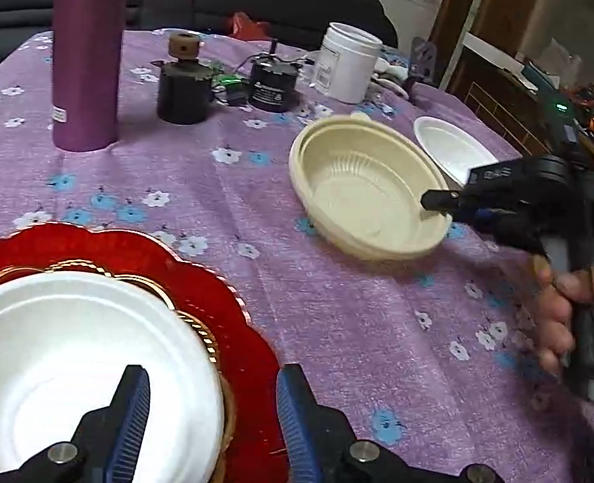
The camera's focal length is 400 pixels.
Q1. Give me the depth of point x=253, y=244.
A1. 29.9cm

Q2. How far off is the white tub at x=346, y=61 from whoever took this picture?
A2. 53.3cm

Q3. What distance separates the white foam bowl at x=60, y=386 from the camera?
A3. 15.7cm

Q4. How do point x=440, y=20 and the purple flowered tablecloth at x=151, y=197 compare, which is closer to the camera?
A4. the purple flowered tablecloth at x=151, y=197

